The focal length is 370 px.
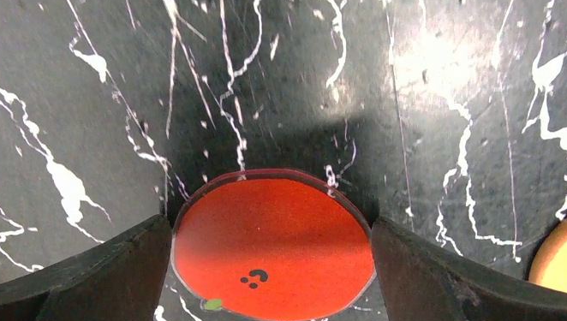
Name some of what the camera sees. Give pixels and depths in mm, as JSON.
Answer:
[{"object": "glossy black marbled tabletop", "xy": [443, 62], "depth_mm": 121}]

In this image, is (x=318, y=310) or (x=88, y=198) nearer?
(x=88, y=198)

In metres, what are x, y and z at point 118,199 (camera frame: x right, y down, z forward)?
(-0.064, 0.015, 0.142)

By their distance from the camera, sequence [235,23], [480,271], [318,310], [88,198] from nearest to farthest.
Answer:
[480,271] → [235,23] → [88,198] → [318,310]

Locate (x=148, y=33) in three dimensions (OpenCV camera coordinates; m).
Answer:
(-0.041, -0.039, 0.114)

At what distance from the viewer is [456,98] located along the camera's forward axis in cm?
12.6

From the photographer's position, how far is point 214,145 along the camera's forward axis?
0.13 meters

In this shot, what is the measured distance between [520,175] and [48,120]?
6.82 inches

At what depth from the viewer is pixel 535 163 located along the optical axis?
13.9 centimetres

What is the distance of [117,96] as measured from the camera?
12.3cm

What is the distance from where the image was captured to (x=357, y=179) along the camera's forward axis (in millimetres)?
141

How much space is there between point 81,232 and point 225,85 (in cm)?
8.9

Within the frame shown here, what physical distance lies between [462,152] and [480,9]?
0.160ft

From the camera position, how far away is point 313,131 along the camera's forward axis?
131 millimetres

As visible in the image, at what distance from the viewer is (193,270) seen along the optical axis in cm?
15.6

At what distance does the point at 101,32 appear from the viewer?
0.373ft

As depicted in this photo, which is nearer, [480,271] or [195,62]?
[480,271]

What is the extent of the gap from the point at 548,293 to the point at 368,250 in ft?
0.27
